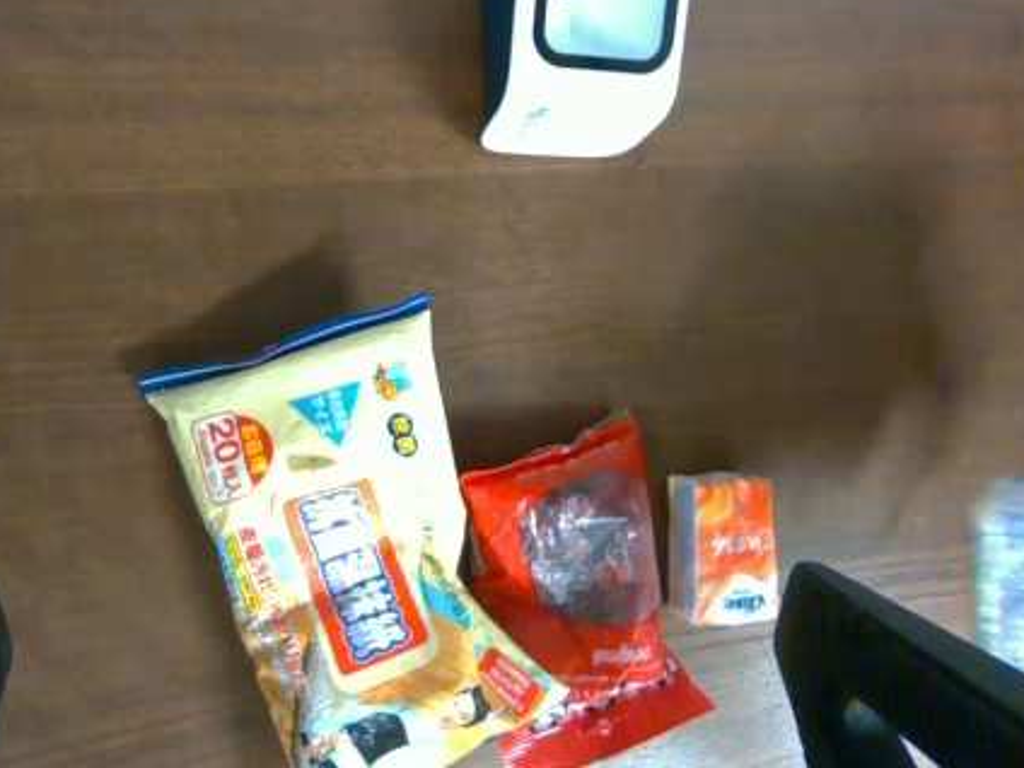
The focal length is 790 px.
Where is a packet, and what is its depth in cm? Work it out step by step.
Pixel: (307, 426)
Edges: (229, 593), (461, 511)
Size in pixels = √((461 - 229)² + (593 - 511)²) = 246 px
Physical size ≈ 11.1 cm
Distance = focal length · physical size / size in pixels = 790 · 11.1 / 246 = 35.6 cm
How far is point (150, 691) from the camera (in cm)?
36.5
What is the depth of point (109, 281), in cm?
37.6
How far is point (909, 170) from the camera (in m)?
0.50
